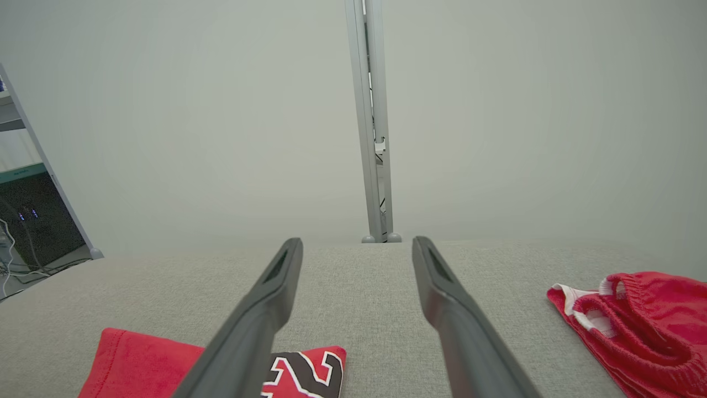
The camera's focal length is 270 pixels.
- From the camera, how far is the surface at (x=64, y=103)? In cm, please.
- 72.5 cm
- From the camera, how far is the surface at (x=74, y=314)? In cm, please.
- 38.1 cm
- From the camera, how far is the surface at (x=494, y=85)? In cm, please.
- 55.2 cm
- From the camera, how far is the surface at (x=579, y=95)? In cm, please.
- 52.8 cm
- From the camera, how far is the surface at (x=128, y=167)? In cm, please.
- 76.9 cm
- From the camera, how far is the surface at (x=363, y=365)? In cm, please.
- 23.5 cm
